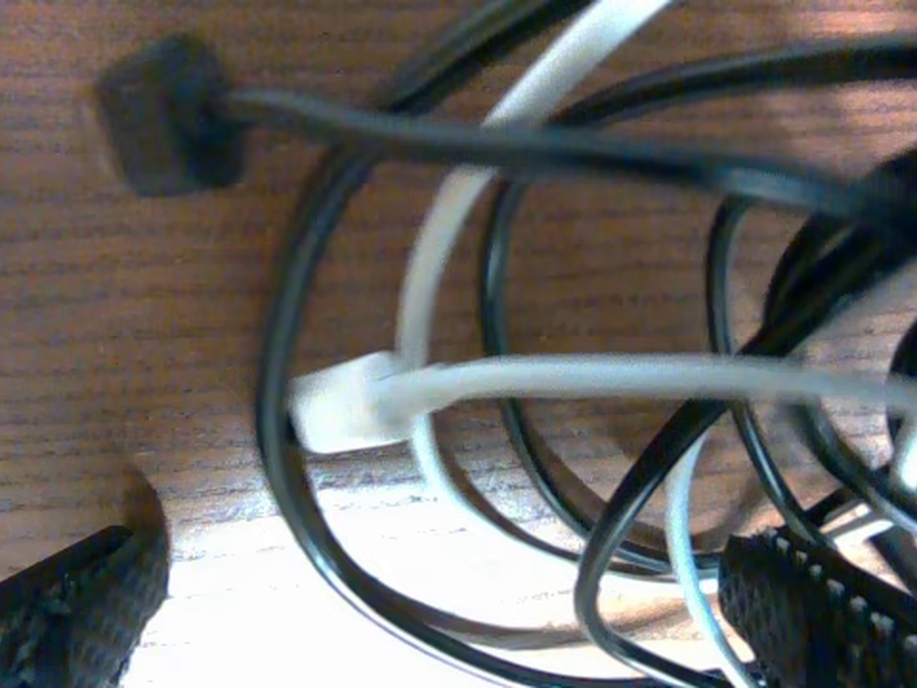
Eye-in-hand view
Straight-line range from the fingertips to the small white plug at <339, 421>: 2.7 cm.
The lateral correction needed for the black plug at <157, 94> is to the left.
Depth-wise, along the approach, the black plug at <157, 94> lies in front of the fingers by 1.5 cm.
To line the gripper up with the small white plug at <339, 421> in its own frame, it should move 1.5 cm to the left and 2.0 cm up.
